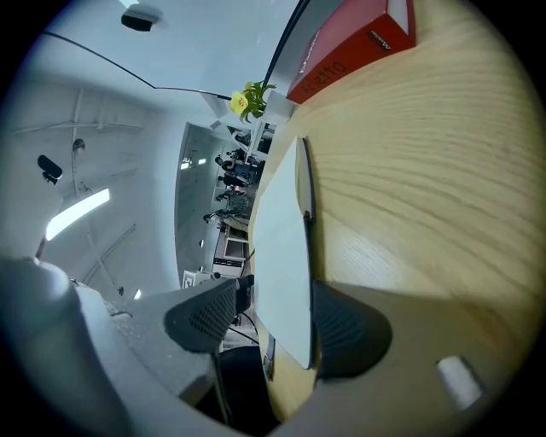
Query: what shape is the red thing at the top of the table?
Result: It's a rectangular box with straight edges.
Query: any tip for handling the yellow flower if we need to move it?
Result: gently, avoid crushing the petals
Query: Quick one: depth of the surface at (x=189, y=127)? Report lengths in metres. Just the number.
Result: 2.31
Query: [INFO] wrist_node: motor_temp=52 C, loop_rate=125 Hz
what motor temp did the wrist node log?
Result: The motor temp was logged as 52 C.
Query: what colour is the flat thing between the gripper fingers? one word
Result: White
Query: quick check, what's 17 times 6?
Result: 17 times 6 is 102.
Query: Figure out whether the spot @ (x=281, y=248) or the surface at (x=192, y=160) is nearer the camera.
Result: spot @ (x=281, y=248)
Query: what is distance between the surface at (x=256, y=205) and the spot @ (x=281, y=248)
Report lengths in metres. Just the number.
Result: 0.38
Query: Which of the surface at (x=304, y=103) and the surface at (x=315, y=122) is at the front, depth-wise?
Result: surface at (x=315, y=122)
